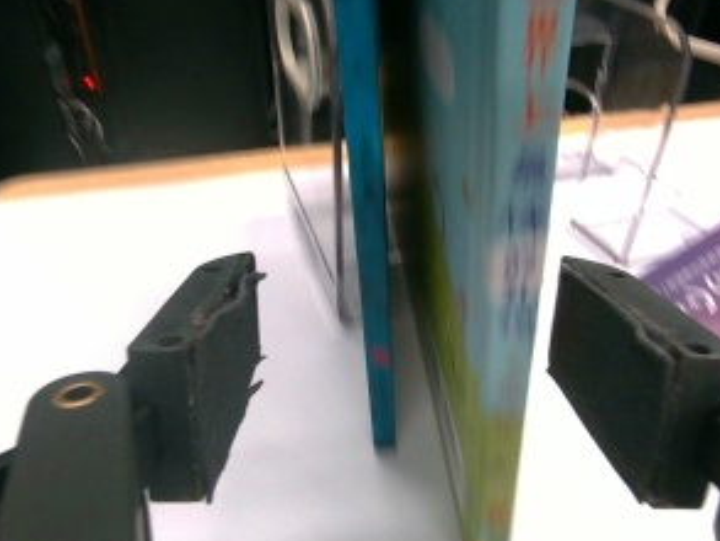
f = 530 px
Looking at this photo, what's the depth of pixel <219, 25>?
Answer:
147.6 centimeters
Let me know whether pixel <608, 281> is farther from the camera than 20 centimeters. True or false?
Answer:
False
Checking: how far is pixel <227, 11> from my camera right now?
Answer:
143.8 centimeters
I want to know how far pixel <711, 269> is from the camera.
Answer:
24.9 centimeters
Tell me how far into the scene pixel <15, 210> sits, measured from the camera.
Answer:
34.3 centimeters
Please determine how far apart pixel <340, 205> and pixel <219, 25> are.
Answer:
149.6 centimeters
